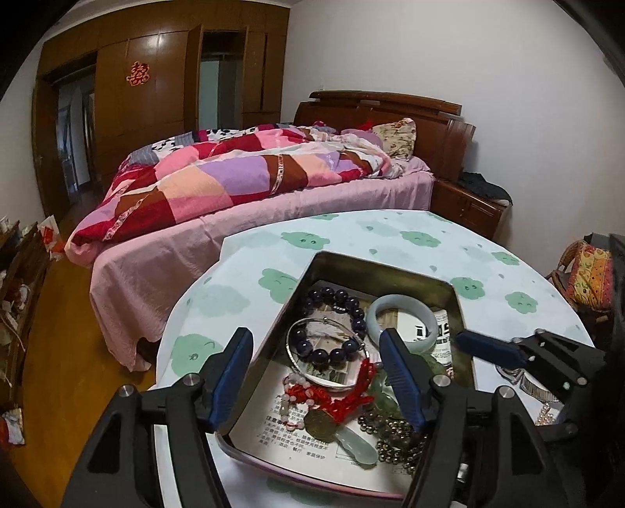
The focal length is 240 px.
Operator: For this photo, is the open metal tin at x=391, y=270 or the spot at pixel x=207, y=419 closer to the camera?
Robot: The spot at pixel x=207, y=419.
Operator: How far is the coin at x=320, y=426 from me, looking through this camera?
Robot: Around 129mm.
Operator: Estimate the camera's range to the patchwork quilt at x=242, y=180.
Robot: Around 777mm.
Operator: Please determine how far apart the spot at pixel x=350, y=108 and the patchwork quilt at x=242, y=180 are.
Robot: Around 1804mm.
Operator: What depth does the camera see the spot at pixel x=350, y=108 at?
Robot: Around 1935mm.
Operator: Straight-line distance, the spot at pixel x=207, y=419 to the coin at x=320, y=426?
Robot: Around 95mm.
